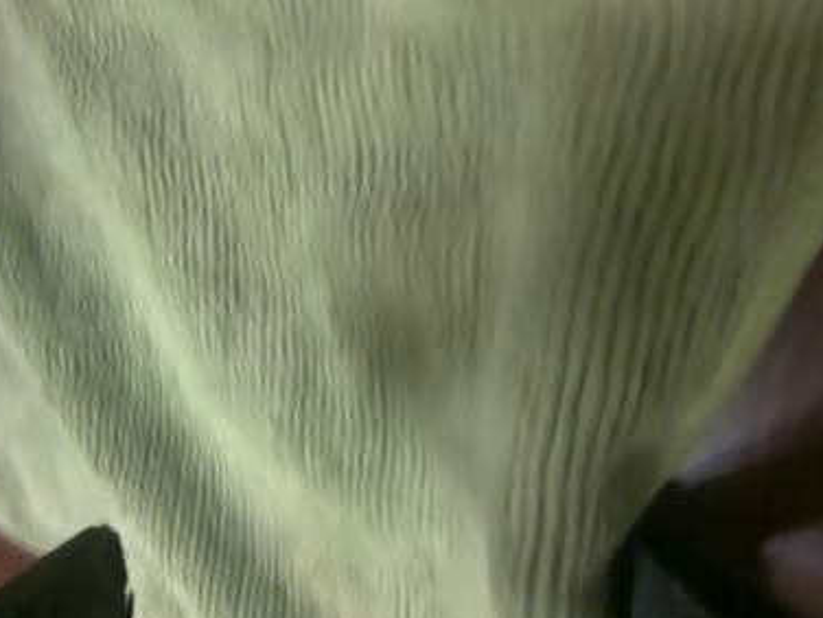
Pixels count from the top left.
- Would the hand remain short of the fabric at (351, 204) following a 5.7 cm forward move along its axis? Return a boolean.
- False
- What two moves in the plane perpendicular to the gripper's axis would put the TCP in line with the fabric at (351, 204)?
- Left: 0.2 cm; up: 4.5 cm
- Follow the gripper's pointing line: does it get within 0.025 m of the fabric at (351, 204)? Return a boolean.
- False
